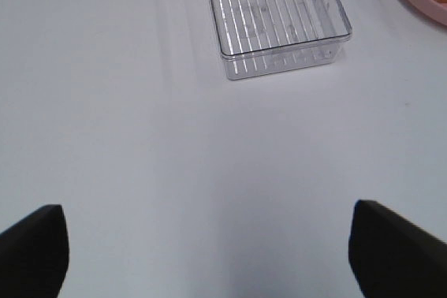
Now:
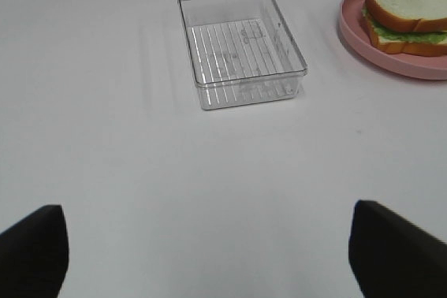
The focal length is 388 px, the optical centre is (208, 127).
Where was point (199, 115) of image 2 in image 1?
[224, 87]
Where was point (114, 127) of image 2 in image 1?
[133, 102]
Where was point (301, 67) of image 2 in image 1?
[345, 30]
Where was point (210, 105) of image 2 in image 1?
[237, 74]
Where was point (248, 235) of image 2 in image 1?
[282, 229]
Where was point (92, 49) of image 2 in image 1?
[101, 3]
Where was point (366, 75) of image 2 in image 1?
[419, 30]
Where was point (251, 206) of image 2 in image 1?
[284, 197]
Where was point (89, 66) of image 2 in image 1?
[99, 26]
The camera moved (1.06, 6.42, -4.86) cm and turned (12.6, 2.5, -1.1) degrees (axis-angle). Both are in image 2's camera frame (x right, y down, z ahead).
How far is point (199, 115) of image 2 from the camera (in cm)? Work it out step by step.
Match in image 1: (224, 87)
Lens distortion: small
With the camera's turn undone = (224, 87) rotated by (-12.6, -2.5, 1.1) degrees = (207, 173)
Shift in y = 173 - 115 = 58 px
Pixels from centre = 173 - 127 = 46 px
Depth = (focal length * move down - pixels from centre * move ahead) / shift = (388 * 6.42 - 46 * (-4.86)) / 58 = (2490.96 - (-223.56)) / 58 = 2714.52 / 58 = 46.8 cm
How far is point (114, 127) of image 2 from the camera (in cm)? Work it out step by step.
Match in image 1: (133, 102)
Lens distortion: small
With the camera's turn undone = (133, 102) rotated by (-12.6, -2.5, 1.1) degrees = (114, 186)
Shift in y = 186 - 127 = 59 px
Pixels from centre = 186 - 127 = 59 px
Depth = (focal length * move down - pixels from centre * move ahead) / shift = (388 * 6.42 - 59 * (-4.86)) / 59 = (2490.96 - (-286.74)) / 59 = 2777.7 / 59 = 47.1 cm
